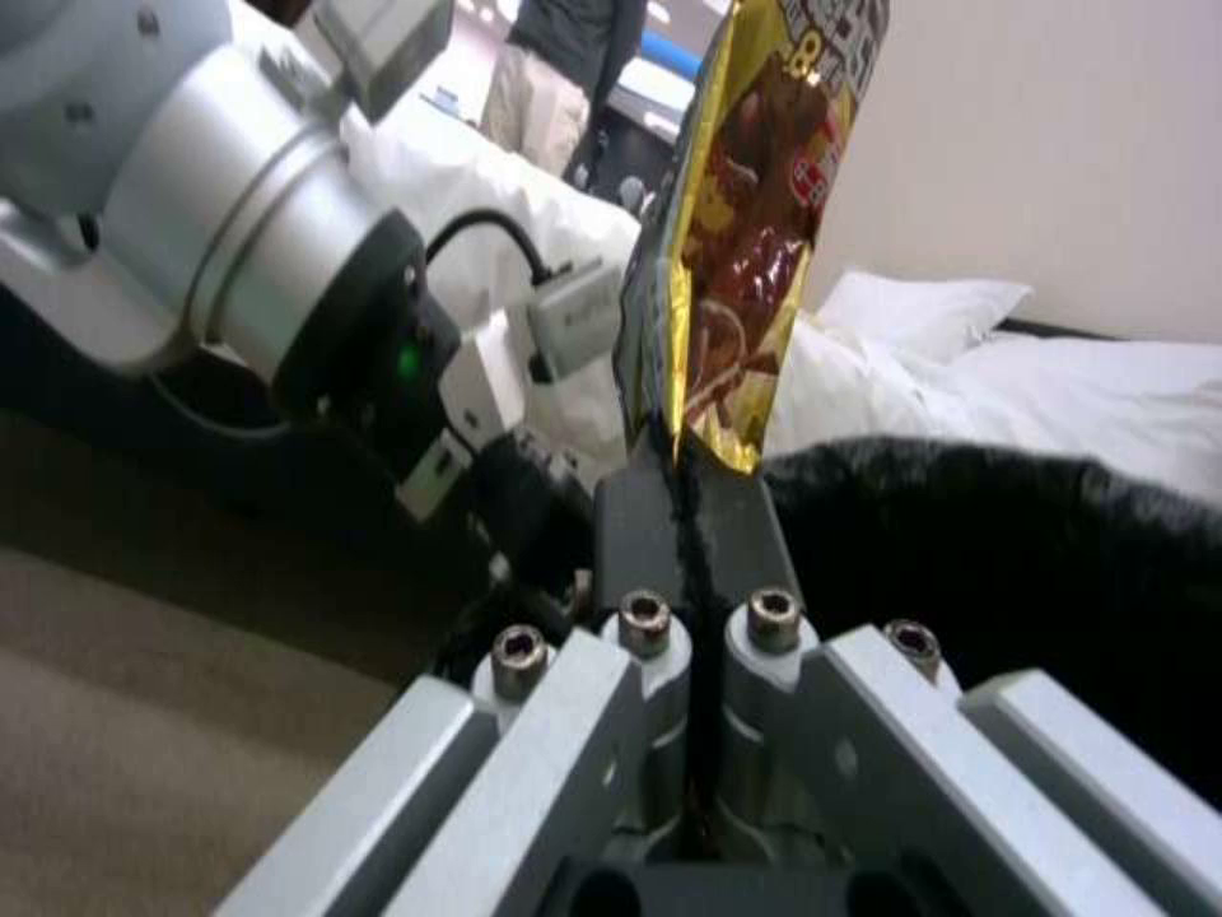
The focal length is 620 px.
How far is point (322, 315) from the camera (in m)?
0.240
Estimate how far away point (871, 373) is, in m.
0.737
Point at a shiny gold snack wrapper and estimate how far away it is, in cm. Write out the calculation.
Position in the image: (791, 65)
Opposite edges: (674, 194), (815, 236)
Apparent span = √((815 - 674)² + (236 - 194)²) = 147 px
True span ≈ 3.6 cm
Depth = focal length · true span / apparent span = 620 · 3.6 / 147 = 15.2 cm
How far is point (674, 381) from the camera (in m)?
0.144
